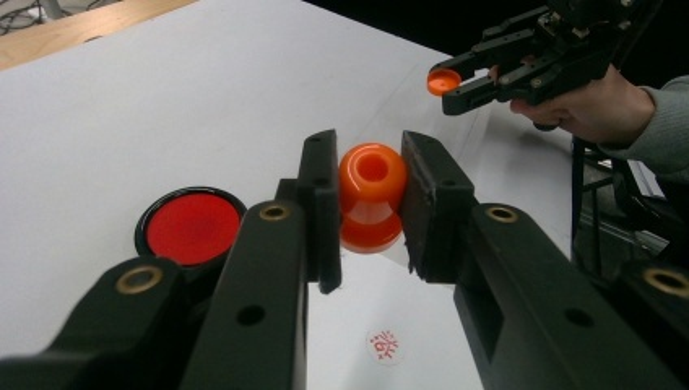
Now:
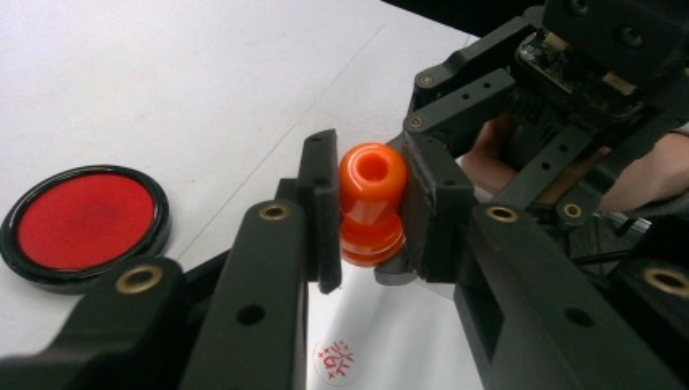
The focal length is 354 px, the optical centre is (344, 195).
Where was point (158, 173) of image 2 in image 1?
[239, 193]
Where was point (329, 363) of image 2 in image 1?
[378, 347]
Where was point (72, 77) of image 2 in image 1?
[168, 115]
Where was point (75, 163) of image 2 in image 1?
[178, 184]
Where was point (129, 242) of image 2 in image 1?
[224, 246]
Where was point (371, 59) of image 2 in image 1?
[406, 96]
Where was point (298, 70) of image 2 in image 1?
[344, 107]
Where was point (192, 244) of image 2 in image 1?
hidden
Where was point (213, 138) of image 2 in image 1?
[279, 165]
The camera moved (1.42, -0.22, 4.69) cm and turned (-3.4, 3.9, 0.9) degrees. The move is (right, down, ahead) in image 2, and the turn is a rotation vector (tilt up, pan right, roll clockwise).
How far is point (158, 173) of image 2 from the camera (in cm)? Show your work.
Match in image 1: (239, 193)
Lens distortion: small
Corrected for the turn = (239, 193) rotated by (3.4, -3.9, -0.9) degrees = (212, 174)
Shift in x = 212 − 158 = 54 px
Pixels from centre = 212 − 344 = -132 px
Depth = (focal length × move right − pixels from centre × move ahead) ÷ shift = (354 × 1.42 − (-132) × 4.69) ÷ 54 = (502.68 − (-619.08)) ÷ 54 = 1121.76 ÷ 54 = 20.8 cm
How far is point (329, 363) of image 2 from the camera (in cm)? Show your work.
Match in image 1: (378, 347)
Lens distortion: small
Corrected for the turn = (378, 347) rotated by (3.4, -3.9, -0.9) degrees = (355, 322)
Shift in y = 322 − 363 = -41 px
Pixels from centre = 322 − 195 = 127 px
Depth = (focal length × move down − pixels from centre × move ahead) ÷ shift = (354 × (-0.22) − 127 × 4.69) ÷ (-41) = (-77.88 − 595.63) ÷ (-41) = -673.51 ÷ (-41) = 16.4 cm
